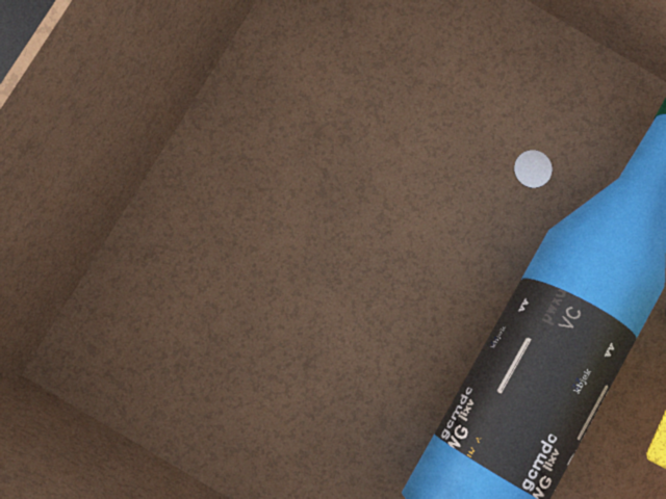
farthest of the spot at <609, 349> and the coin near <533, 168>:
The coin near <533, 168>
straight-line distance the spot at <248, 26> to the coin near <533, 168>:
21.6 cm
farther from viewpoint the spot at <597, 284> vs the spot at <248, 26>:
The spot at <248, 26>
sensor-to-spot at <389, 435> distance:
48.9 cm
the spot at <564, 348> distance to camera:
42.3 cm
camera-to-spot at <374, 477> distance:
48.6 cm
